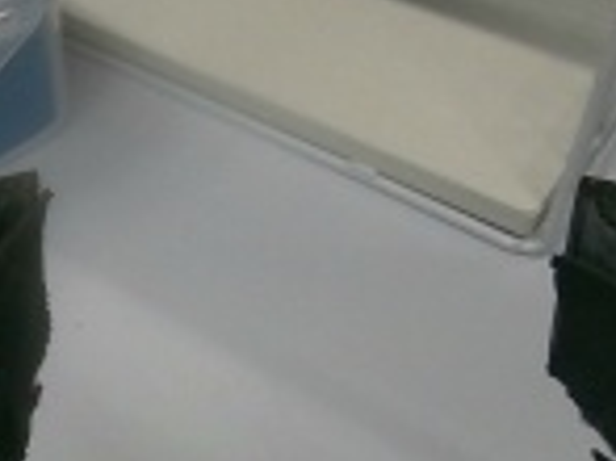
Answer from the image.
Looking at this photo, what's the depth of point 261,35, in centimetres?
It's roughly 32.5 cm from the lens.
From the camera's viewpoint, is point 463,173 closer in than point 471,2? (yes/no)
yes
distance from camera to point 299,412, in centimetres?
About 23.4 cm from the camera.
